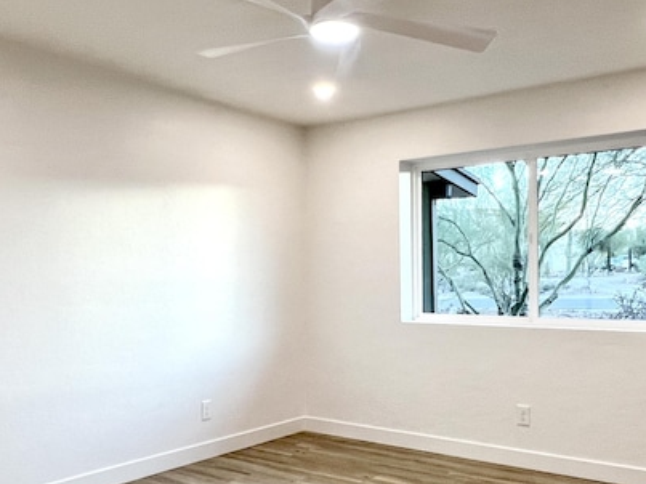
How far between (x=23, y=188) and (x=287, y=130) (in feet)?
7.15

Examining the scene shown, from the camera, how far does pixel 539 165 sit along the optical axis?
425cm

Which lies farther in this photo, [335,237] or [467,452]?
[335,237]

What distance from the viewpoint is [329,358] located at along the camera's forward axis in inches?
193

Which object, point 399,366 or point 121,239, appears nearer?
point 121,239

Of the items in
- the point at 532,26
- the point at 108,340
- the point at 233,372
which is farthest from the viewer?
the point at 233,372

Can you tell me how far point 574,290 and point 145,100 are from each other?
2911 millimetres

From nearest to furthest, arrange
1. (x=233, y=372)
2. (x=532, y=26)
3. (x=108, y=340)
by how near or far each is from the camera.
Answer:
(x=532, y=26) → (x=108, y=340) → (x=233, y=372)

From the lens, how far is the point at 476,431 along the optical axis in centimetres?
416

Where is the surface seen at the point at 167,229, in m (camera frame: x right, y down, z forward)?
(-0.97, -0.07, 4.07)

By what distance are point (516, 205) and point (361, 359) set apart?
1562 mm

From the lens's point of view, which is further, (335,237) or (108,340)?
(335,237)

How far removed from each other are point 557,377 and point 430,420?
94cm

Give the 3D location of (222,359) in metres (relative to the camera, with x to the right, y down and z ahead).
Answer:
(-0.69, 0.81, 4.37)

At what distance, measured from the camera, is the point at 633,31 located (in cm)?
314

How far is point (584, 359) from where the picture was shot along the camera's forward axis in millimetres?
3804

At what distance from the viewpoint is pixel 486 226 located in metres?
4.48

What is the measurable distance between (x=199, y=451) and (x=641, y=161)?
130 inches

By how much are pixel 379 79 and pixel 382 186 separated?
1.02 meters

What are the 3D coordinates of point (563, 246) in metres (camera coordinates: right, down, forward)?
(1.54, 0.03, 4.13)

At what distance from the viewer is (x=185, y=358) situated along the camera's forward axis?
162 inches

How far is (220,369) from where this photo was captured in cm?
436

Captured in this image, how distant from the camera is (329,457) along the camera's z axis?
13.8 feet
